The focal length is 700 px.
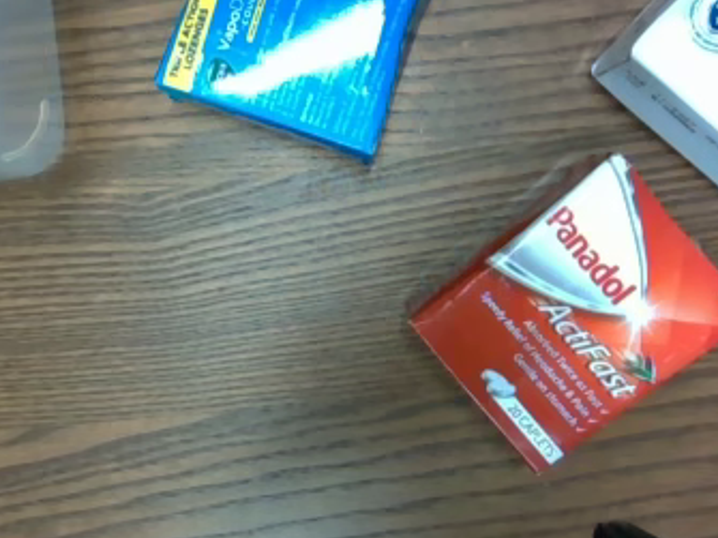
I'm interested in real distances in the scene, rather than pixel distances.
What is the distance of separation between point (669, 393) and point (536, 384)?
0.064 m

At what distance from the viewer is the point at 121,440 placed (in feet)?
0.892

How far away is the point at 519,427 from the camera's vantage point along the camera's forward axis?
0.802 feet

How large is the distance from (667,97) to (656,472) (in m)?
0.136

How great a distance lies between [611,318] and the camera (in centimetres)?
24.4

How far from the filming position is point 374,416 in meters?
0.274

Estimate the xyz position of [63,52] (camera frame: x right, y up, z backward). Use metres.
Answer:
(-0.118, 0.087, -0.266)

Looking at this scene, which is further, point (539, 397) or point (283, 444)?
point (283, 444)

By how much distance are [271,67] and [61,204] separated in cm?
10.3

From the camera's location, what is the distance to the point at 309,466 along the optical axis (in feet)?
0.900

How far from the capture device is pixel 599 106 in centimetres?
27.2

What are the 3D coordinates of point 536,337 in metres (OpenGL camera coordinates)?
(0.058, -0.023, -0.243)

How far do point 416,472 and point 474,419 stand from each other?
0.031 metres

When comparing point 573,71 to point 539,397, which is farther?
point 573,71

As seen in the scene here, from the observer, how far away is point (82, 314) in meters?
0.270

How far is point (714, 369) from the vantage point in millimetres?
277

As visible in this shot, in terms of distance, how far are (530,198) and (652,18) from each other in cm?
6.8

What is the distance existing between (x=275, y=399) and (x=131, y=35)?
154mm

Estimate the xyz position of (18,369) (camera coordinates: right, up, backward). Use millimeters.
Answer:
(-142, -42, -270)

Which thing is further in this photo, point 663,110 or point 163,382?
point 163,382

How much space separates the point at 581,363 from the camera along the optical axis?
0.244m
